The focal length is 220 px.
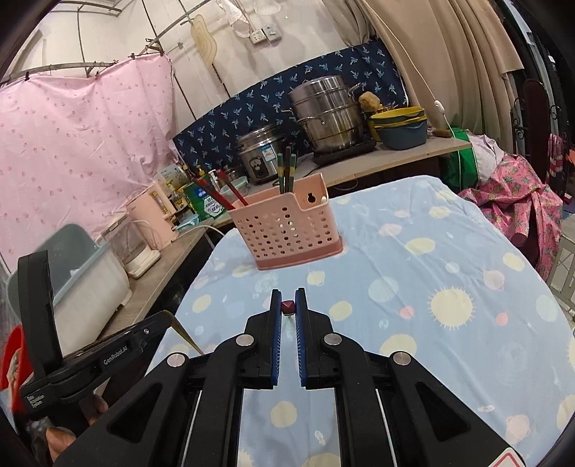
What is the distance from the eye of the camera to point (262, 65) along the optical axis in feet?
3.407

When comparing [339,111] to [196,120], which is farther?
[196,120]

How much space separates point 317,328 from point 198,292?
470 mm

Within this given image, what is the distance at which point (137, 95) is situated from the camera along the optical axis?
0.860 meters

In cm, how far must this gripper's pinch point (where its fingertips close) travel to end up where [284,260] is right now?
31.8

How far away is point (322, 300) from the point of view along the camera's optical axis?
332 millimetres

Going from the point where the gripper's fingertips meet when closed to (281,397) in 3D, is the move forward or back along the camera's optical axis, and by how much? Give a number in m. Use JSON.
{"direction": "forward", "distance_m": 0.092}

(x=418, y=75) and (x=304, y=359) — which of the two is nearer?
(x=304, y=359)

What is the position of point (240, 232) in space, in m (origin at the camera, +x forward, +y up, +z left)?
(0.434, 0.018, 0.096)

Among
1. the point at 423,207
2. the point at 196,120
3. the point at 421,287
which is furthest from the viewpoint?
the point at 196,120

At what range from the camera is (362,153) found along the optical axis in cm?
85.9

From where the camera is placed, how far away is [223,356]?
67 mm

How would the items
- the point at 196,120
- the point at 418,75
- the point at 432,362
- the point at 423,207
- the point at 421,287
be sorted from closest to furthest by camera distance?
1. the point at 432,362
2. the point at 421,287
3. the point at 423,207
4. the point at 418,75
5. the point at 196,120

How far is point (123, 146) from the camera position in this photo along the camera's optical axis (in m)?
0.866

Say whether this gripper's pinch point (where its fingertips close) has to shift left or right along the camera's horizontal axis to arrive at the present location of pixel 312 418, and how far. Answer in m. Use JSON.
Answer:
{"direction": "right", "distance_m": 0.025}

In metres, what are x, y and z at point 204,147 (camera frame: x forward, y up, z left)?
(1.268, 0.606, 0.541)

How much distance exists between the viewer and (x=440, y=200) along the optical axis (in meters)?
0.414

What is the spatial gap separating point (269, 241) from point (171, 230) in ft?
1.961

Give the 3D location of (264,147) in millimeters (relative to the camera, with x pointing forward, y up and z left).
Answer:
(964, 437, 114)

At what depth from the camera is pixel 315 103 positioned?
0.762m

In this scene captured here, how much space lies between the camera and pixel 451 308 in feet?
0.722

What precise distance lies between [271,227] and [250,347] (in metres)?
0.346

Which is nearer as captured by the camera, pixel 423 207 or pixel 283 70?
pixel 423 207

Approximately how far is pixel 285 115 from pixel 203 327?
1152mm

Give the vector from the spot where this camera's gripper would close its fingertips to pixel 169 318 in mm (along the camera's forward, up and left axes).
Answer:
(64, -41, 122)

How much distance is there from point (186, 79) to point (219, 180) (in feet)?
2.623

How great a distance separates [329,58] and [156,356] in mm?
1442
